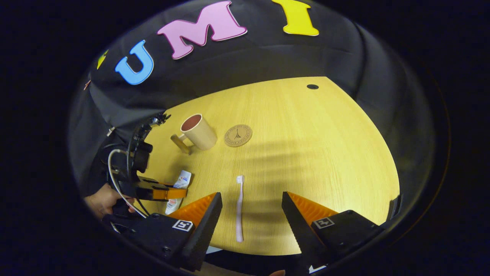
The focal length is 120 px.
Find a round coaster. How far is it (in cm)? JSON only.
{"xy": [239, 133], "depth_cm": 36.7}
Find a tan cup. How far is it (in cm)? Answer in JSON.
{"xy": [196, 130], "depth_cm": 30.1}
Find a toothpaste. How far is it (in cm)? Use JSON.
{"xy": [174, 202], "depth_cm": 23.9}
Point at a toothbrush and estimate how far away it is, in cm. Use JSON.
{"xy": [240, 176], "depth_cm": 26.6}
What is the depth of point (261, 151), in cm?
30.1
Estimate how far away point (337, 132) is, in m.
0.264
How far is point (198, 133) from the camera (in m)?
0.309
